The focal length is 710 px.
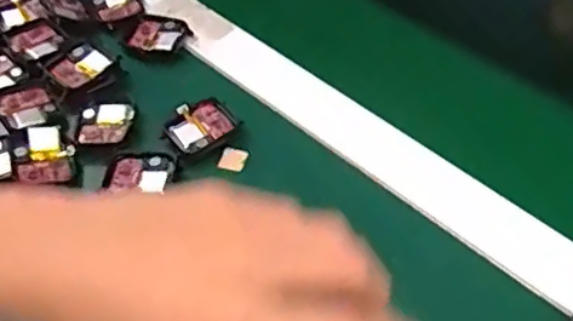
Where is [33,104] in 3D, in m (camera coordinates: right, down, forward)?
(-0.171, -0.038, 0.487)

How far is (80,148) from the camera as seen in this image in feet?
1.506

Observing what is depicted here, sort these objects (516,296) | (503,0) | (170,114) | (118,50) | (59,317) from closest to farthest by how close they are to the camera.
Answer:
(59,317) → (516,296) → (170,114) → (118,50) → (503,0)

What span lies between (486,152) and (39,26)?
14.91 inches

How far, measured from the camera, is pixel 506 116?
1.936 ft

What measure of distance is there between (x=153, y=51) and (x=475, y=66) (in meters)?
0.261

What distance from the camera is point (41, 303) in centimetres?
30.5

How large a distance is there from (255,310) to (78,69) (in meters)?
0.272

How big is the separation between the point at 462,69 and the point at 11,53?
34.9cm

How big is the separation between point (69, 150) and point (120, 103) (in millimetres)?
47

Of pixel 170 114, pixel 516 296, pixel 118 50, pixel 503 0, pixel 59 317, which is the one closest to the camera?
pixel 59 317

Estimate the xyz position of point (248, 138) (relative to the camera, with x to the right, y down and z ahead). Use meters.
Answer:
(-0.024, -0.014, 0.459)

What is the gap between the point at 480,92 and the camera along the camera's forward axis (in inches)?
23.23

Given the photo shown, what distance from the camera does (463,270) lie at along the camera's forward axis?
16.14 inches

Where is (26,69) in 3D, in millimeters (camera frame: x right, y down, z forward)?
(-182, -64, 504)

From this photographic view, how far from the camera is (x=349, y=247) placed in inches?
12.25

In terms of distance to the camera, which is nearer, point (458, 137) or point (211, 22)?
point (211, 22)

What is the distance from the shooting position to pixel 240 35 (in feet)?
1.728

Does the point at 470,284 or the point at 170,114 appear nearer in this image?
the point at 470,284

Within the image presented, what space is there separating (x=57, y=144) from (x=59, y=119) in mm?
22

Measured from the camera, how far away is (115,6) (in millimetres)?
548

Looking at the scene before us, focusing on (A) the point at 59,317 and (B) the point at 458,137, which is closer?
(A) the point at 59,317

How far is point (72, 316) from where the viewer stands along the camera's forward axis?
11.95 inches
